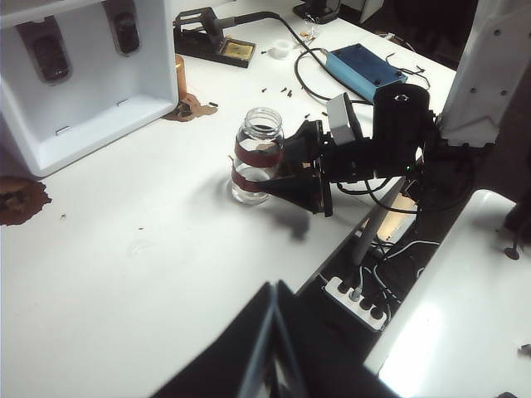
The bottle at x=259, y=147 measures 2.2 inches across.
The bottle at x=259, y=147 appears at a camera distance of 17.7 inches.
